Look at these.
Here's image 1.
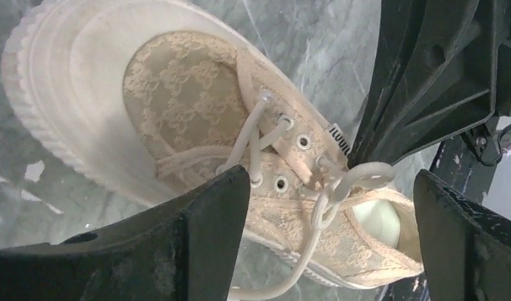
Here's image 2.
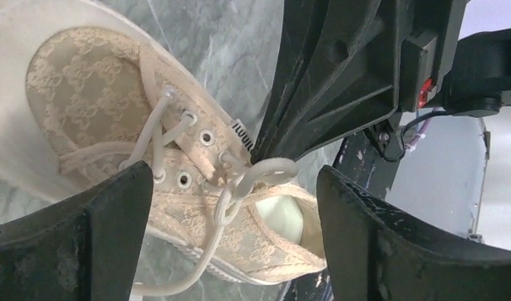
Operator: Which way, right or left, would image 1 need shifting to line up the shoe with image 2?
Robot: Left.
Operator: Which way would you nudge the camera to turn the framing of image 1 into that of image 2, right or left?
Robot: Right.
